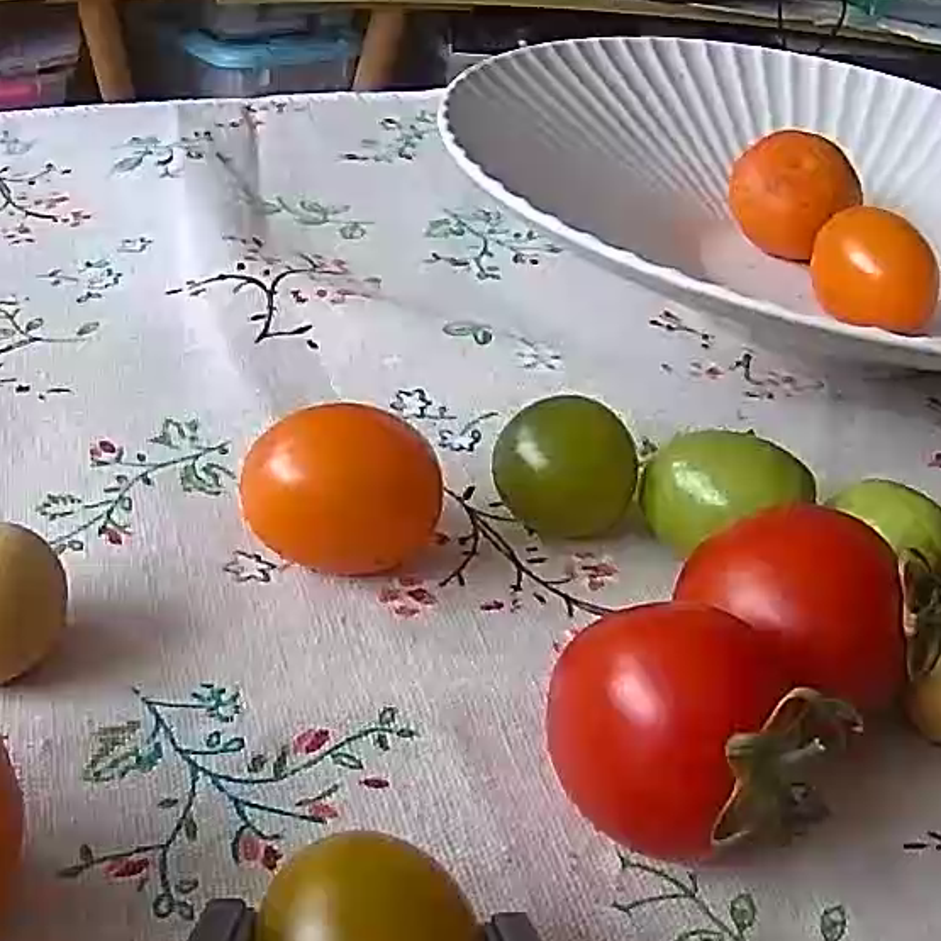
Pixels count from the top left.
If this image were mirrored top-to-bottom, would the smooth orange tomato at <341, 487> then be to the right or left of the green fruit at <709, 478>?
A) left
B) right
A
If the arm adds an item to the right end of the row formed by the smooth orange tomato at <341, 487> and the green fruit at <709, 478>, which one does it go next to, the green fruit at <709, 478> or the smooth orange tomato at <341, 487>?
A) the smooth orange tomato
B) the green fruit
B
